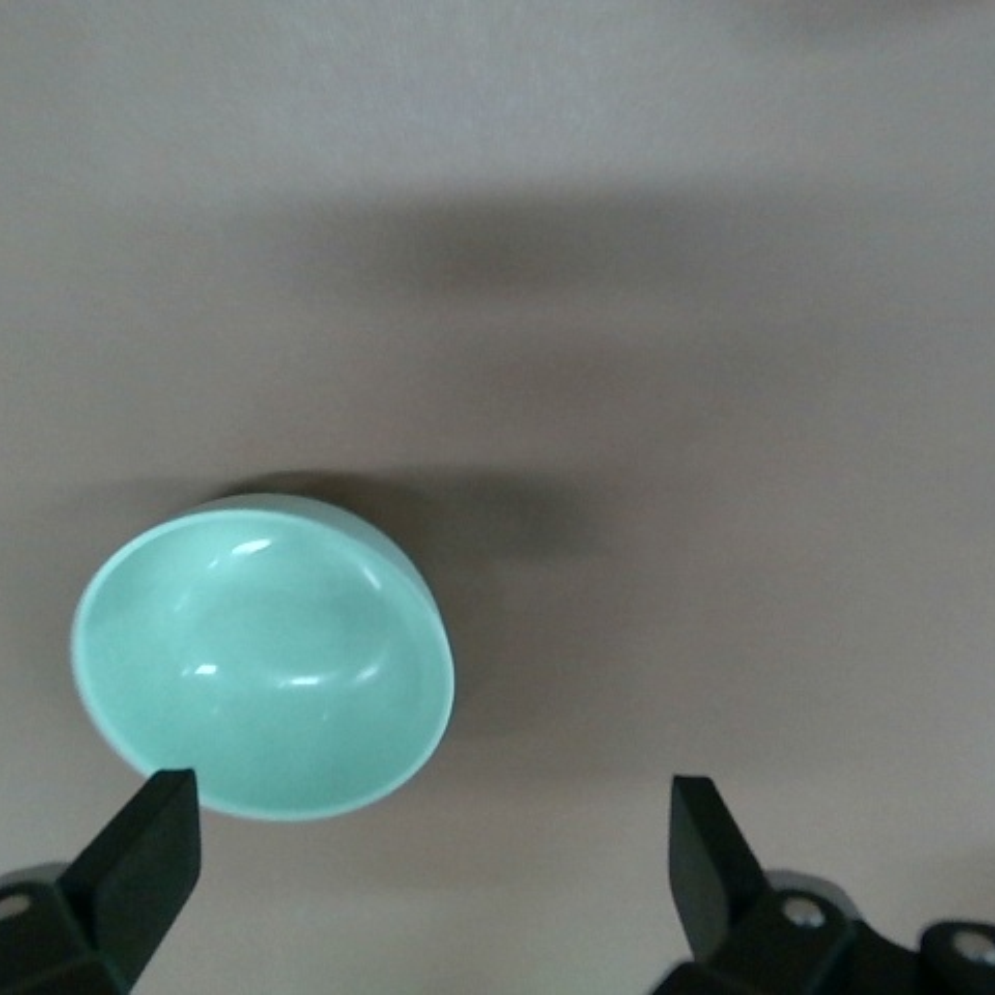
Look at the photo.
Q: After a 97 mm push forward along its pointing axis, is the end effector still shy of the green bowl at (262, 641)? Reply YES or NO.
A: YES
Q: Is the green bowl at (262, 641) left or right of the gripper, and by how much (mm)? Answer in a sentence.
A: Relative to the jaws, the side-to-side position of the green bowl at (262, 641) is 85 mm left.
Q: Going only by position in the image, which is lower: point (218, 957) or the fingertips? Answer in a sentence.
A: Point (218, 957) is lower in the image.
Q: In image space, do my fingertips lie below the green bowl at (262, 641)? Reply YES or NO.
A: YES.
